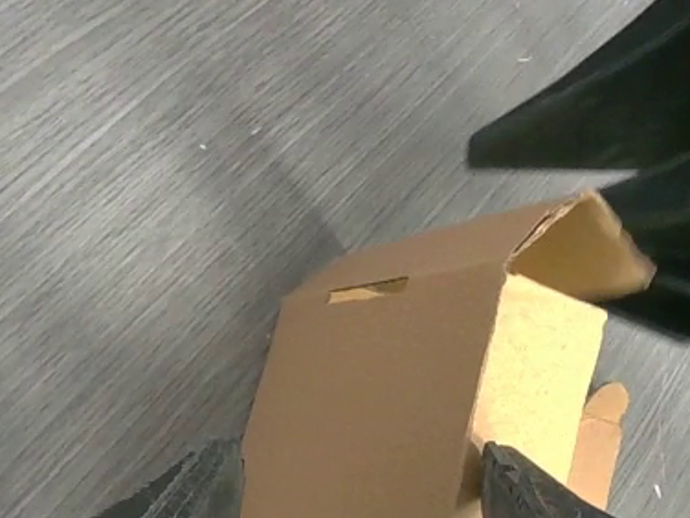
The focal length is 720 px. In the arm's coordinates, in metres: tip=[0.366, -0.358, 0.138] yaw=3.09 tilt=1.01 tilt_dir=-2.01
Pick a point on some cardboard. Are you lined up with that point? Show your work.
Cardboard: pixel (432, 346)
Spot straight below the gripper: (183, 423)
Offset right in the image ≈ 0.024 m
Offset up in the image ≈ 0.023 m
Image right, in the arm's axes = (cos(yaw), sin(yaw)) = (cos(3.09), sin(3.09)) = (-0.999, 0.052)
Image up, in the arm's axes = (-sin(yaw), cos(yaw)) = (-0.052, -0.999)
Move = offset right × image right + offset up × image up = 0.024 × (-0.999, 0.052) + 0.023 × (-0.052, -0.999) = (-0.025, -0.022) m
Goal = tip + move = (0.366, -0.358) + (-0.025, -0.022) = (0.341, -0.380) m
Length of the move = √((-0.025)² + (-0.022)²) = 0.033 m
Lined up (within 0.02 m)? 0.033 ≥ 0.02, so no
